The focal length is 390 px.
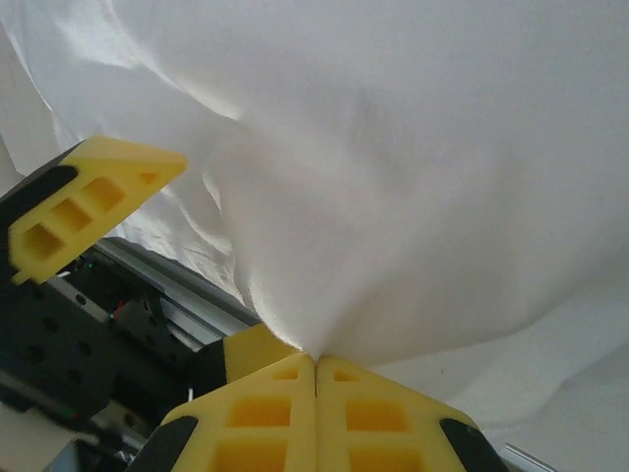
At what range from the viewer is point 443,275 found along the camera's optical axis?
0.434 ft

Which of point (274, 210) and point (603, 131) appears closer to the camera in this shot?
point (603, 131)

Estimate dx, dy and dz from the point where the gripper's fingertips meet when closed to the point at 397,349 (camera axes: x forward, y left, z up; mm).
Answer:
(63, -33, -13)

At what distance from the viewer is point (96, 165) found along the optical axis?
125 millimetres

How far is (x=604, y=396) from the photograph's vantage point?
0.381ft

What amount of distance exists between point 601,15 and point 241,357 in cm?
19.2

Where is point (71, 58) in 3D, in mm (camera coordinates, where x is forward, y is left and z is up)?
(255, 161, 118)

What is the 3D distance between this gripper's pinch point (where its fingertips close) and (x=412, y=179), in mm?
68

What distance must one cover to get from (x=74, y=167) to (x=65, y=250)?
1.05 inches

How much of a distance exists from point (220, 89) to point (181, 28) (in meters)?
0.033

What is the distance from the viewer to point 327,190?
6.02 inches

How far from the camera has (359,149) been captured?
0.446 ft

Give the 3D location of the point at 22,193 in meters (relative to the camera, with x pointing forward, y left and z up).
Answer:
(0.116, 0.088, 0.013)

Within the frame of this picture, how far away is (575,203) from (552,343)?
50mm

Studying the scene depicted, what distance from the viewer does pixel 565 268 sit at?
10.7cm

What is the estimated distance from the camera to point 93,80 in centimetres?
24.7

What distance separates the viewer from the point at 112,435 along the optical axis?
0.156 metres

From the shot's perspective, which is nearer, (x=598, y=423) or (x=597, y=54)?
(x=597, y=54)

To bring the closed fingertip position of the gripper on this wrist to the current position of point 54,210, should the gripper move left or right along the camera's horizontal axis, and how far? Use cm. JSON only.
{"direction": "left", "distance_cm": 8.3}

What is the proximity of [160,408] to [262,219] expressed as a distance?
0.098m

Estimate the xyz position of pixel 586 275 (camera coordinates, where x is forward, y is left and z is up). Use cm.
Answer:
(10.5, -7.5, -1.1)

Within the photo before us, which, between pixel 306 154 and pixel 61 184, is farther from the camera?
pixel 306 154

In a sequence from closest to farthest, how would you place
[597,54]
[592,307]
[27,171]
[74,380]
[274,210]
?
[597,54]
[592,307]
[74,380]
[274,210]
[27,171]

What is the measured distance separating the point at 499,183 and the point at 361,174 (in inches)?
1.87

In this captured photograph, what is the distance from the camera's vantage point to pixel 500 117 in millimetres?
103

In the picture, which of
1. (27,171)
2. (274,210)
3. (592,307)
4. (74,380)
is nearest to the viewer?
(592,307)

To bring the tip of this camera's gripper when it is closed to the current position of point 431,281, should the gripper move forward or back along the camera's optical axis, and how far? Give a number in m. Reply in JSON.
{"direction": "forward", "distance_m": 0.042}
